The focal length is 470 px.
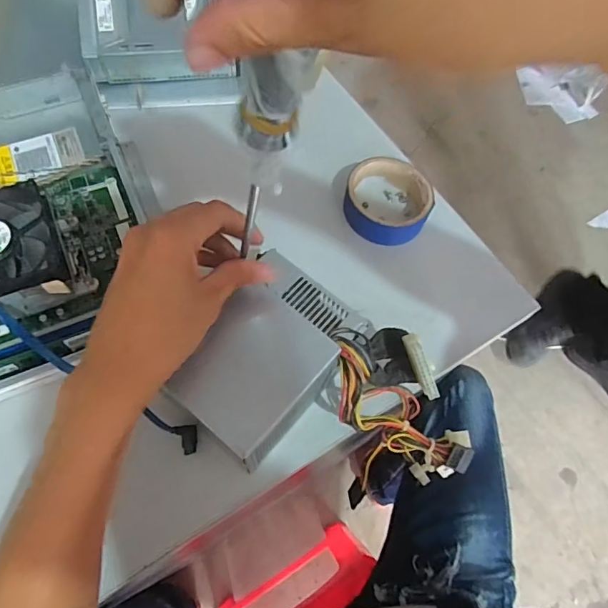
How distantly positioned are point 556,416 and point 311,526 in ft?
2.252

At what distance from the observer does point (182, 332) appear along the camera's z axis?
11.39 inches

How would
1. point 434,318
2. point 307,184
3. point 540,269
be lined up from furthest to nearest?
1. point 540,269
2. point 307,184
3. point 434,318

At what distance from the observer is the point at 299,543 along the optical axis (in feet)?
3.420

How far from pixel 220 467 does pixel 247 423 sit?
84 mm

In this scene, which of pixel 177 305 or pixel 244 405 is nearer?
pixel 177 305

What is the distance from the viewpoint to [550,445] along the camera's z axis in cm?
117.8

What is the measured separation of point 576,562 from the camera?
1.048 m

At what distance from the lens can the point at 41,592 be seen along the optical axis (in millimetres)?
245

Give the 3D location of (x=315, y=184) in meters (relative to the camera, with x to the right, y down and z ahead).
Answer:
(0.012, -0.129, 0.509)

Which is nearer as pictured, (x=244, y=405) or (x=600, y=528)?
(x=244, y=405)

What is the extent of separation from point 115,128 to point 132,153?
0.090 m

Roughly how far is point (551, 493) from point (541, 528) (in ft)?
0.294

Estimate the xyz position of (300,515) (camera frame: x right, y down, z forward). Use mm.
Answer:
(-9, 481, 1056)

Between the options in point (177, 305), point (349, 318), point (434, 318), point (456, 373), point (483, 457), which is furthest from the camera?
point (456, 373)

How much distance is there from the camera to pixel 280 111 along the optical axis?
0.639 feet

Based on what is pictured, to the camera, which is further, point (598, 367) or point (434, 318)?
point (598, 367)

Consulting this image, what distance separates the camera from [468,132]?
1.495 metres

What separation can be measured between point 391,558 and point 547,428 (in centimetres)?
81.0

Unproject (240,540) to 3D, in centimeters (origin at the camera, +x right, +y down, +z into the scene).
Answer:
(-13.9, 52.0, 102.1)

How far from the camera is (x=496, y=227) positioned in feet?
4.978

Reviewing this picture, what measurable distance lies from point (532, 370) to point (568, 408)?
129 mm

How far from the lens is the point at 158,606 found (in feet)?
2.566
